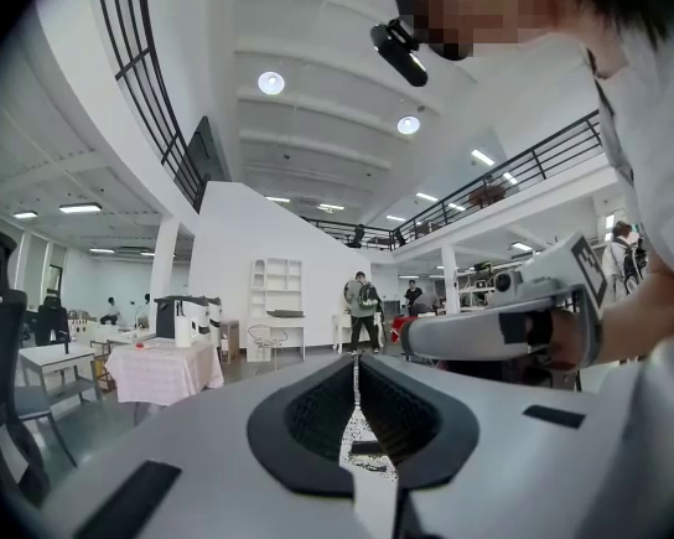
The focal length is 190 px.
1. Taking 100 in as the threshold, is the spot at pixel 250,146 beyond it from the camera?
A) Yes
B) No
A
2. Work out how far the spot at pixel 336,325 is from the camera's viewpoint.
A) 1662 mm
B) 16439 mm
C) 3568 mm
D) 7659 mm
C
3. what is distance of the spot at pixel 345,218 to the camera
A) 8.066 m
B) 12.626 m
A
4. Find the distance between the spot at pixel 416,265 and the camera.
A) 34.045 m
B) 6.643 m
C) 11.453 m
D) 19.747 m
B
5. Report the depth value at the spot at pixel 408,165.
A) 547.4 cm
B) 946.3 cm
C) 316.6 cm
A
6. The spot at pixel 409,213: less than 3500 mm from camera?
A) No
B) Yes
A
